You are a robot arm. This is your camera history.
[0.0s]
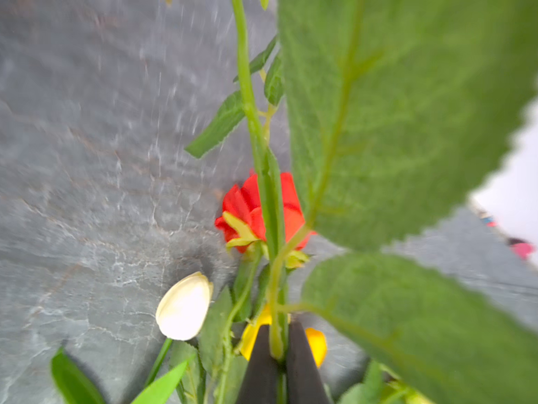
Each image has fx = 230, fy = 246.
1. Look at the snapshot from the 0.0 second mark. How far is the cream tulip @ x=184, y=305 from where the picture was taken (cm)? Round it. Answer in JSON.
{"estimate_cm": 16}
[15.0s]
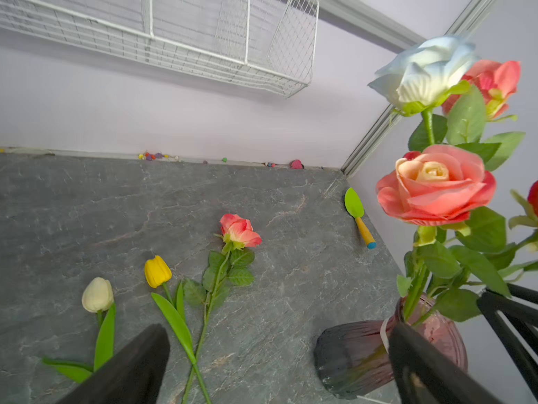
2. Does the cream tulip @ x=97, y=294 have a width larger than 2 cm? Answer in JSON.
{"estimate": true}
